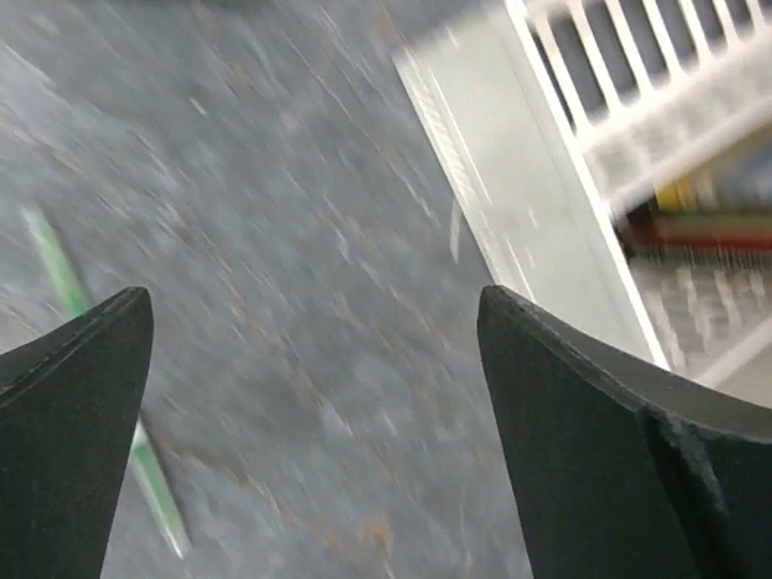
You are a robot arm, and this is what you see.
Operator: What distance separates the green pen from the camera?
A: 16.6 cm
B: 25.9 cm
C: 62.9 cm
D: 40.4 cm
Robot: B
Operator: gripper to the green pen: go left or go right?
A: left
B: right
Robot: A
